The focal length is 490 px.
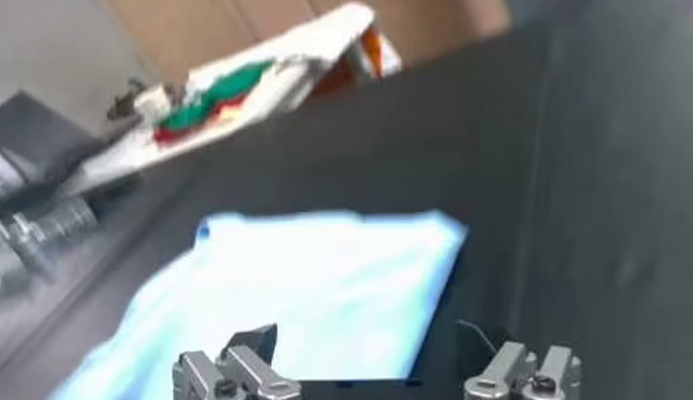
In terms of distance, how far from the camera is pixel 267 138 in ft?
2.59

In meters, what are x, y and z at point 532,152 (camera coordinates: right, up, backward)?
(0.151, 0.038, -0.395)

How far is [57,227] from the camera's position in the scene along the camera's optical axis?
0.34 m

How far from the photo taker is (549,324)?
10.05 inches

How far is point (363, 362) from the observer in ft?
0.91

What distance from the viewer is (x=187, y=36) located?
2.03m

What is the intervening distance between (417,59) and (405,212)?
166.0 centimetres

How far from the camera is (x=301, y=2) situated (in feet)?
6.00

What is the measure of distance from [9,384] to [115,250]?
231 mm

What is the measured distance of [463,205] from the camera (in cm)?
38.2

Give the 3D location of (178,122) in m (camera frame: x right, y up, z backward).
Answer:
(-0.376, 0.171, -1.087)

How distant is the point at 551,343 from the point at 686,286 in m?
0.07

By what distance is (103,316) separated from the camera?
21.27 inches

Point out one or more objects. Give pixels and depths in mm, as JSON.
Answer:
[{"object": "shirt", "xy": [300, 296], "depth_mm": 359}]

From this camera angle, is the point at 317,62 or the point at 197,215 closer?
the point at 197,215

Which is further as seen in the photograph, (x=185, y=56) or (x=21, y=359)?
(x=185, y=56)

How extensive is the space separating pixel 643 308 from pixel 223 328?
0.28 m

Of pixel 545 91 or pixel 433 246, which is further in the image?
pixel 545 91
